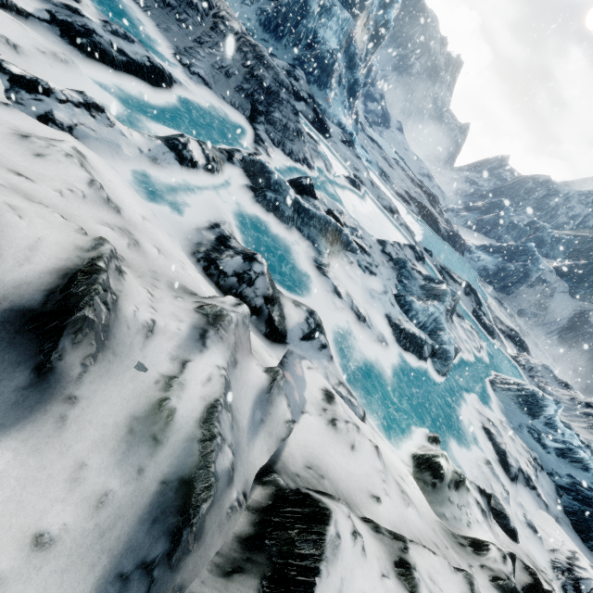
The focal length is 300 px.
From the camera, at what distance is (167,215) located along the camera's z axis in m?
4.83

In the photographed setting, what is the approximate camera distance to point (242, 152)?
25.3ft

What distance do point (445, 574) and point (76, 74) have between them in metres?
8.94

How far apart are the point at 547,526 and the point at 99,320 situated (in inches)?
440

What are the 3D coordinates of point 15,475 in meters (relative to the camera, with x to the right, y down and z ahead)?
(-1.52, 0.97, 1.60)

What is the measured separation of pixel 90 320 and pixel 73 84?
5392 mm

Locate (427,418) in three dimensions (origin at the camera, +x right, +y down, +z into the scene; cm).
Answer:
(324, 301, 734)

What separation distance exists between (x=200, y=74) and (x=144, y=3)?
3087mm

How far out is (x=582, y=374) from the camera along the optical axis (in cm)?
3134

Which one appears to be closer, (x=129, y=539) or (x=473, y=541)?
(x=129, y=539)

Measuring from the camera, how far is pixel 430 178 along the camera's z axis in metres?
67.4

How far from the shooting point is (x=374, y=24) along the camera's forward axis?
34.6 m

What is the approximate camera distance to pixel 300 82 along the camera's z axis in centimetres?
1728

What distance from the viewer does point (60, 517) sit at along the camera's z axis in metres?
1.62

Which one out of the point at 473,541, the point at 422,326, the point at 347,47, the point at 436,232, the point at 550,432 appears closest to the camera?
the point at 473,541

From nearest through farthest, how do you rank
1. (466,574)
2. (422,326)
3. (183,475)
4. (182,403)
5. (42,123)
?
(183,475) < (182,403) < (466,574) < (42,123) < (422,326)

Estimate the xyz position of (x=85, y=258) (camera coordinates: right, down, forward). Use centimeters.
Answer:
(-162, -30, 228)

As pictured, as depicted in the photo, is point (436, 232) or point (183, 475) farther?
point (436, 232)

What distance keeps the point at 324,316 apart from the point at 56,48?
6833 mm

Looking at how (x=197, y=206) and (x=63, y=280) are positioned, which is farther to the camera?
(x=197, y=206)

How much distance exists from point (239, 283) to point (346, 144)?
57.8 ft

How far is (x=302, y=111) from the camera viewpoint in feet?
54.7

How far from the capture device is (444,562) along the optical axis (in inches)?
124
